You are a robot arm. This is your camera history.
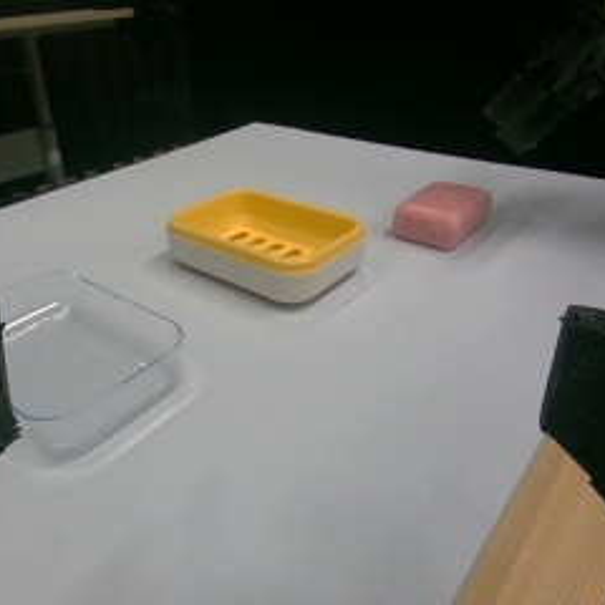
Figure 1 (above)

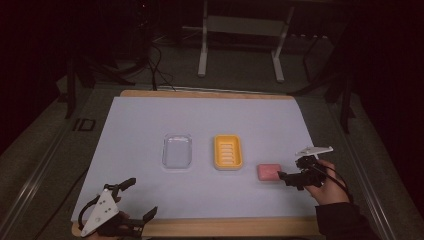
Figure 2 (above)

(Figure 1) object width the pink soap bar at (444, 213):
69 millimetres
